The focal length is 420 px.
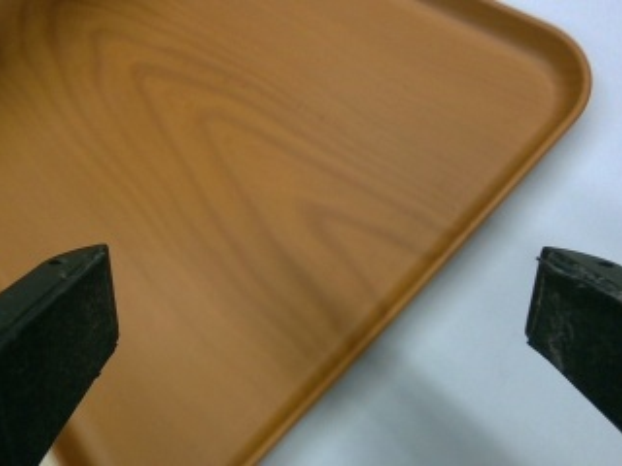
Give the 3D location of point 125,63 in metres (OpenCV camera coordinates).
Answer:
(-0.110, -0.101, 0.243)

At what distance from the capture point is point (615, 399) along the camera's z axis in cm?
7.6

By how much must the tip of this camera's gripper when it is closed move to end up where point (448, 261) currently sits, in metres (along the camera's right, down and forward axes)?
(0.049, 0.004, 0.048)

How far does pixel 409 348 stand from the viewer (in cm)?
16.2

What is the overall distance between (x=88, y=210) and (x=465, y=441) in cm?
19.7

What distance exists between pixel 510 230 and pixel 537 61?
7.7 centimetres

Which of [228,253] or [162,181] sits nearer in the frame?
[228,253]

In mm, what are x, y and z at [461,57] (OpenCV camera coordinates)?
(68, -80, 196)

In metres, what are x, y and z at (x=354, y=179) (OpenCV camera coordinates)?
(0.019, -0.023, 0.186)

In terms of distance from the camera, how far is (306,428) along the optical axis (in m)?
0.159

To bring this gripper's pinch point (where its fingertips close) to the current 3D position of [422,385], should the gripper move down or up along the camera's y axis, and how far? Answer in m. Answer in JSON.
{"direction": "down", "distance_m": 0.049}

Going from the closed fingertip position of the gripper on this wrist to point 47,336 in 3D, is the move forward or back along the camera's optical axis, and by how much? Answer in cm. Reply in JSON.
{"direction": "back", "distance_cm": 4.8}

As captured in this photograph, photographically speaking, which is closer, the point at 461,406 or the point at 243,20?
the point at 461,406

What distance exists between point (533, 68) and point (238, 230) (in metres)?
0.146

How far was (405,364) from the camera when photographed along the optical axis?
0.160 m

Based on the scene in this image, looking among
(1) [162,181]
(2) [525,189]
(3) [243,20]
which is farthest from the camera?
(3) [243,20]

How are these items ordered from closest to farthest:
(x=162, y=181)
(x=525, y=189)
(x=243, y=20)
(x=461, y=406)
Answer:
(x=461, y=406) < (x=525, y=189) < (x=162, y=181) < (x=243, y=20)

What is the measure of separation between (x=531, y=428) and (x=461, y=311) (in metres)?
0.043

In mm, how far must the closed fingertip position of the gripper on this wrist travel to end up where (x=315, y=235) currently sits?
68

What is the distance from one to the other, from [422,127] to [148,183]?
134 millimetres

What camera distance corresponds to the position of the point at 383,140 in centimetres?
19.0

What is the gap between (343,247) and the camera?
17.6cm

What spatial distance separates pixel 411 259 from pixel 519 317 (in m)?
0.043

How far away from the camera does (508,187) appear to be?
166 millimetres

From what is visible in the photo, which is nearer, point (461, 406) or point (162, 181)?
point (461, 406)

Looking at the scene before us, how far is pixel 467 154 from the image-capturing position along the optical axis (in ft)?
0.589

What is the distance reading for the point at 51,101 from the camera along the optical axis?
0.245 m
